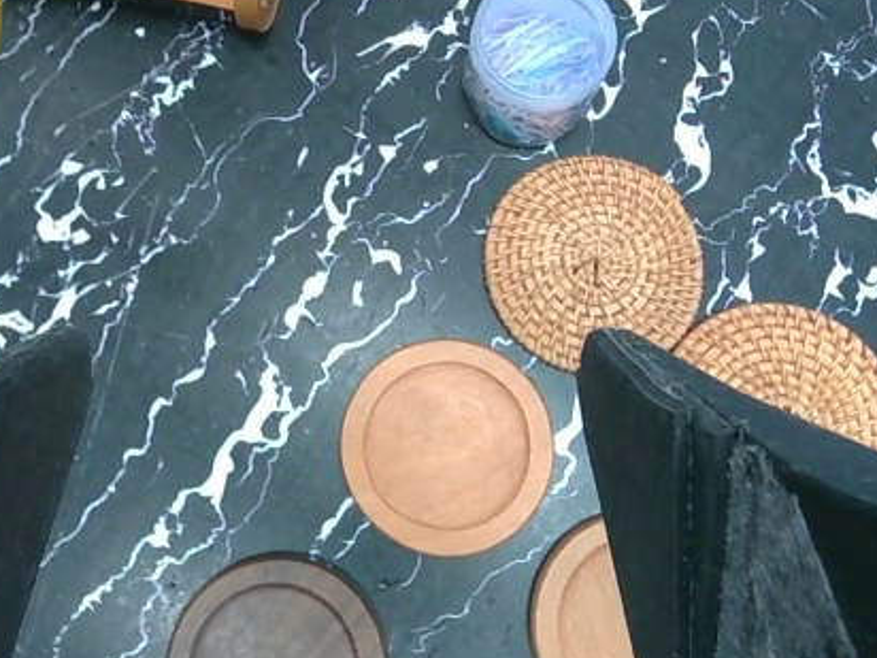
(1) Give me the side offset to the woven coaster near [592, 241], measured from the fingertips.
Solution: The side-to-side move that centers the gripper on the woven coaster near [592, 241] is 106 mm right.
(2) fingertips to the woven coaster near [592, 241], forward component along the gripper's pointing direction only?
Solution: Projected onto the approach axis, the distance from the fingertips to the woven coaster near [592, 241] comes to 155 mm.
